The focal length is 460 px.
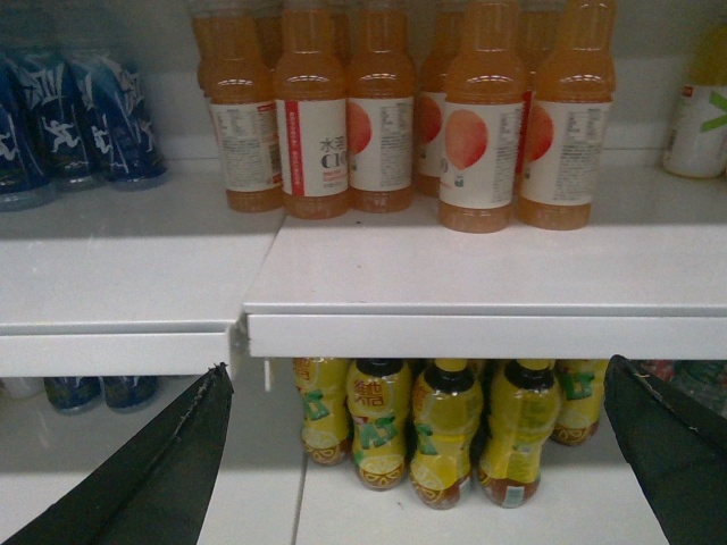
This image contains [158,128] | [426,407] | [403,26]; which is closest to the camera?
[403,26]

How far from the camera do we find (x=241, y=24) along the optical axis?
1.279 ft

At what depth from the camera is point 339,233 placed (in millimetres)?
393

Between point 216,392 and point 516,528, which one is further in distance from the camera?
point 516,528

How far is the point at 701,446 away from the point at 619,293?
9.97 inches

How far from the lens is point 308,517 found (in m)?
0.486

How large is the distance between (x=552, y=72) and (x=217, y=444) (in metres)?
0.364

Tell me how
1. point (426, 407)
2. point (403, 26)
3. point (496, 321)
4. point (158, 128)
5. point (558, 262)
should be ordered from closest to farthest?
point (496, 321) → point (558, 262) → point (403, 26) → point (426, 407) → point (158, 128)

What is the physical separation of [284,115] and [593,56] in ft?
0.805

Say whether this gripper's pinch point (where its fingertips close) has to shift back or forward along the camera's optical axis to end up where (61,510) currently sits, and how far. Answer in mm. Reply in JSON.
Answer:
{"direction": "back", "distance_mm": 37}

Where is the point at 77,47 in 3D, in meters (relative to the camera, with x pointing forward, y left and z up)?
(0.450, 0.294, 0.237)

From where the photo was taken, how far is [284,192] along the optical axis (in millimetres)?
423

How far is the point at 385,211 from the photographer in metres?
0.431

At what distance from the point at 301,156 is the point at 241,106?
0.247ft

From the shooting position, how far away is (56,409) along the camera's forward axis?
0.618m

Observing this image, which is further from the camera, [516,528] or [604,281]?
[516,528]

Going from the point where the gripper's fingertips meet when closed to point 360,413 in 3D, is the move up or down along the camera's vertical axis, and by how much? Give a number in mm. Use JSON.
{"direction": "down", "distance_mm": 105}

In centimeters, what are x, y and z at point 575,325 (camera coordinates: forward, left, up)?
(28.8, -12.8, -2.6)

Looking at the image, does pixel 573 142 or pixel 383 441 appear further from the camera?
pixel 383 441

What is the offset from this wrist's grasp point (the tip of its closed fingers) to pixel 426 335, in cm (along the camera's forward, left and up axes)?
(19.3, -2.5, -1.0)

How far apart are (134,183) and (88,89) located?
10.3 centimetres

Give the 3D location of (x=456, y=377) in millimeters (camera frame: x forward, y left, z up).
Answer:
(414, -75, -85)

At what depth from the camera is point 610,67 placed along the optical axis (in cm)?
34.2

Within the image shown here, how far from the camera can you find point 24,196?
0.474 metres

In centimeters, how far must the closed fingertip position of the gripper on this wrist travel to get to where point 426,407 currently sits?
33.5

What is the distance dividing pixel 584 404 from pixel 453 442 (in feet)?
0.609

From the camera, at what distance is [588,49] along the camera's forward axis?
0.339 m
